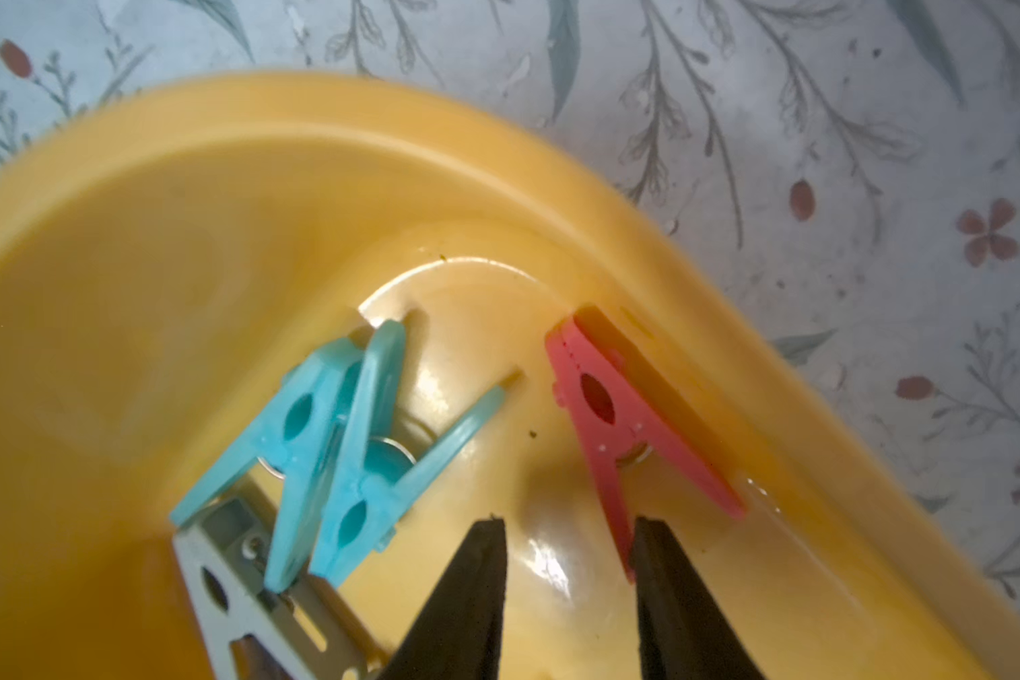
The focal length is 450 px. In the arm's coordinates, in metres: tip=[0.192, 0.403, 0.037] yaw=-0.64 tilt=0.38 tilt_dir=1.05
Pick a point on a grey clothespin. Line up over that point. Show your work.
Grey clothespin: pixel (254, 602)
Where the gripper would land: (573, 511)
Offset right in the picture ≈ -0.072 m
Offset up in the picture ≈ -0.016 m
Picture right, in the arm's axes = (cos(yaw), sin(yaw)) = (cos(-0.64), sin(-0.64)) = (0.802, -0.597)
Picture up, in the arm's axes = (-sin(yaw), cos(yaw)) = (0.597, 0.802)
Move = offset right × picture right + offset up × picture up = -0.072 × (0.802, -0.597) + (-0.016) × (0.597, 0.802) = (-0.067, 0.030) m
Target = tip + move = (0.192, 0.403) + (-0.067, 0.030) = (0.125, 0.433) m
Distance to move = √((-0.067)² + 0.030²) = 0.073 m
Lined up to begin with (within 0.02 m)? 0.073 ≥ 0.02, so no
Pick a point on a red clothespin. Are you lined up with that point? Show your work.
Red clothespin: pixel (615, 429)
Where the gripper would land: (573, 511)
Offset right in the picture ≈ 0.010 m
Offset up in the picture ≈ 0.024 m
Picture right, in the arm's axes = (cos(yaw), sin(yaw)) = (cos(-0.64), sin(-0.64)) = (0.802, -0.597)
Picture up, in the arm's axes = (-sin(yaw), cos(yaw)) = (0.597, 0.802)
Move = offset right × picture right + offset up × picture up = 0.010 × (0.802, -0.597) + 0.024 × (0.597, 0.802) = (0.022, 0.013) m
Target = tip + move = (0.192, 0.403) + (0.022, 0.013) = (0.214, 0.416) m
Distance to move = √(0.022² + 0.013²) = 0.026 m
Lined up (within 0.02 m)? 0.026 ≥ 0.02, so no
